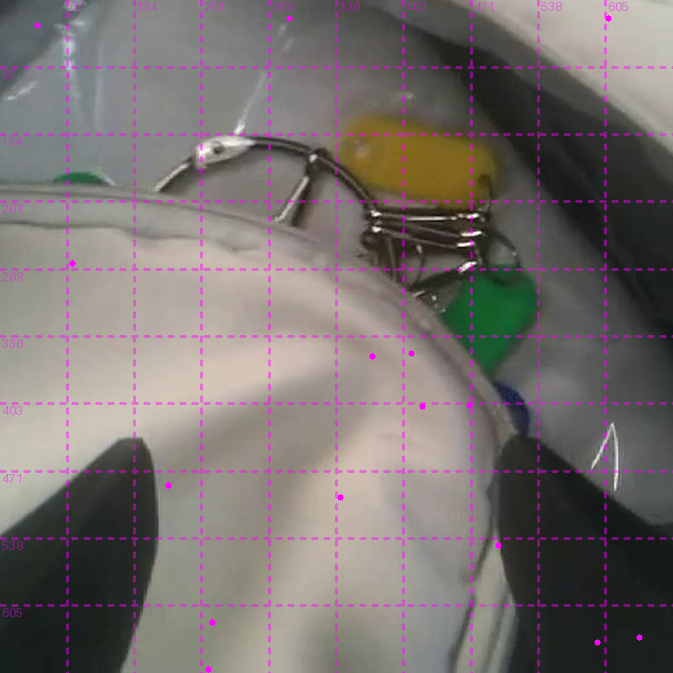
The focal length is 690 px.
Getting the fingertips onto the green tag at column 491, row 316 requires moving 2 in right, 0 in up and 3 in forward.
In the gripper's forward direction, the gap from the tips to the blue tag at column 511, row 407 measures 3 in.
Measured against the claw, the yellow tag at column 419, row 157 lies right.
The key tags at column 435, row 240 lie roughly 4 in from the fingertips.
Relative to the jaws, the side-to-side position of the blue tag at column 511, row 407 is 2 in right.
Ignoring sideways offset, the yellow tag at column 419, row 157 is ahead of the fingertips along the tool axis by 4 in.
